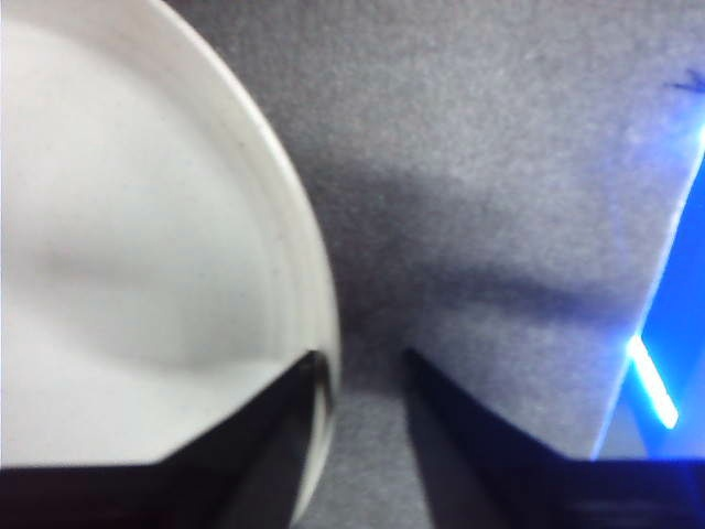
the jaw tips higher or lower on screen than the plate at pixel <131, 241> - lower
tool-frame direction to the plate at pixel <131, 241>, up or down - up
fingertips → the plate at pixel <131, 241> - 0.074 m
